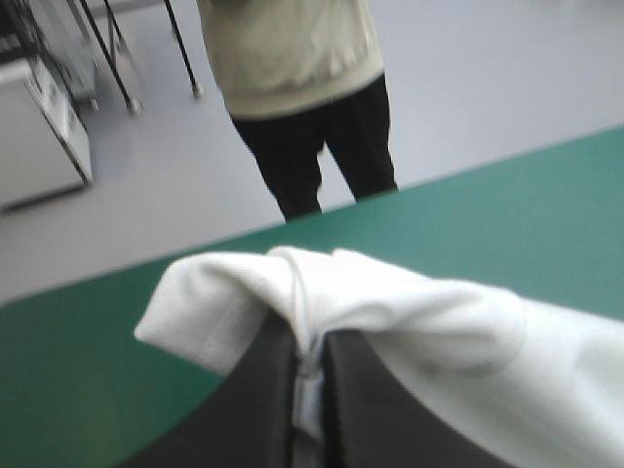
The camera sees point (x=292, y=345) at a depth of 0.1 meters.
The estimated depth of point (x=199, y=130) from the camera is 2.5 meters.
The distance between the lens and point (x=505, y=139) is 2.1 meters.
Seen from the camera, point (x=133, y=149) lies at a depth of 2.5 meters.
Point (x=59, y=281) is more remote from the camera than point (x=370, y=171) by 0.6 meters.
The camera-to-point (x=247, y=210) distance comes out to 2.0 meters.
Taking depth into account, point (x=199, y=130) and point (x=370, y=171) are 1.5 meters apart.
